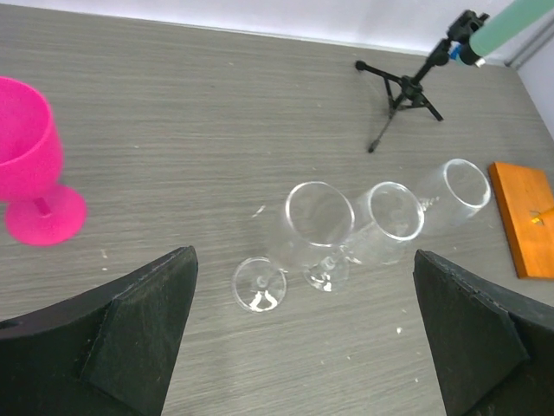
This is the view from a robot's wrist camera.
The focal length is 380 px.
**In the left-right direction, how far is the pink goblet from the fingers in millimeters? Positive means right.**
-272

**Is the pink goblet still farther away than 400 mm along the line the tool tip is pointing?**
nope

